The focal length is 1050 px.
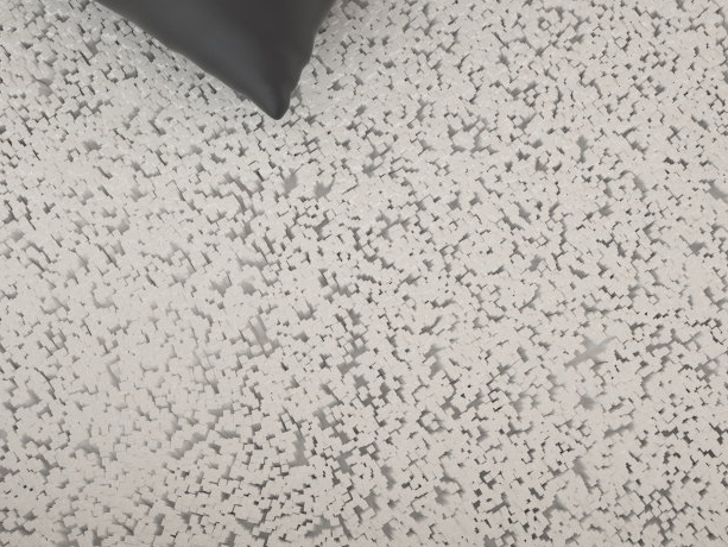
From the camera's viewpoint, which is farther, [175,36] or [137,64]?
[137,64]

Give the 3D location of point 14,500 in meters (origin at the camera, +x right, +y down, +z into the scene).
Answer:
(-0.43, 0.28, 1.36)

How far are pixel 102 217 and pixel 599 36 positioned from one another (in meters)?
0.72

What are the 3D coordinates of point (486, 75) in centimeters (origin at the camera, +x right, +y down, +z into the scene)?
(17, -27, 142)

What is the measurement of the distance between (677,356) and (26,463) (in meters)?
0.86

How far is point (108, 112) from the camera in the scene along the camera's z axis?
1.42 metres

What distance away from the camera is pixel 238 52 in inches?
50.9

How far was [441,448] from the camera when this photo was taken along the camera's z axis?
137cm

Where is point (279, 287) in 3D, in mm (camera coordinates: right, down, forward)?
(-110, 17, 1396)

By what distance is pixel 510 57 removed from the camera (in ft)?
4.67

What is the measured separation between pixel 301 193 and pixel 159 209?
7.4 inches

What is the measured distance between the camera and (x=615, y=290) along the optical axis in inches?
54.6

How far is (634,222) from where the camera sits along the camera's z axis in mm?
1398

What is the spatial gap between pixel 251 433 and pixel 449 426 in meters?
0.26

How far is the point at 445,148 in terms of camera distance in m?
1.41

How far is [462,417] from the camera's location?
4.49 feet

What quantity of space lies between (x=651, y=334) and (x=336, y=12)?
617mm

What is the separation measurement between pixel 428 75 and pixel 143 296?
1.58ft

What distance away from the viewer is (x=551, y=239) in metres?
1.40

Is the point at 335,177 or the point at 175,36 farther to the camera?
the point at 335,177
